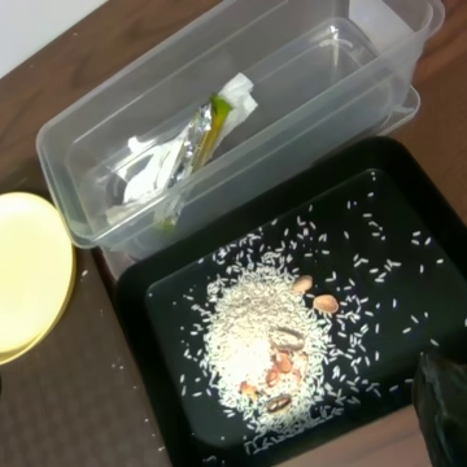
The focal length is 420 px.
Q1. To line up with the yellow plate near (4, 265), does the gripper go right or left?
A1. left

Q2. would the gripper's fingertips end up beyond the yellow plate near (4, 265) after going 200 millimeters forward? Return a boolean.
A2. false

